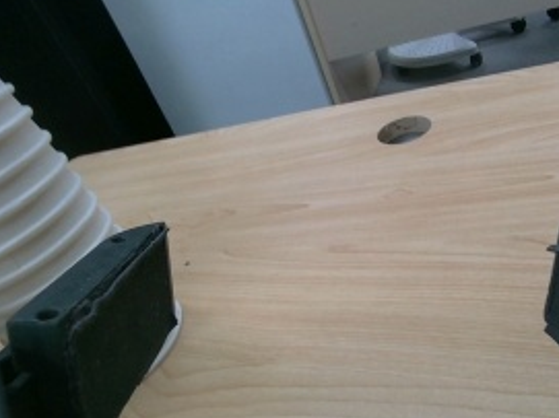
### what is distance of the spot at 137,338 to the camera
About 0.077 meters from the camera.

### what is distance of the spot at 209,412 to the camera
About 0.236 meters from the camera.

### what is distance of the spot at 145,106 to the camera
About 1.848 meters from the camera.

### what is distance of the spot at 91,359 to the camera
About 0.065 meters from the camera.

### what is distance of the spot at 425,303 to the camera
About 0.235 meters from the camera.

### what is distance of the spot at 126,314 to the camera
About 0.074 meters from the camera.

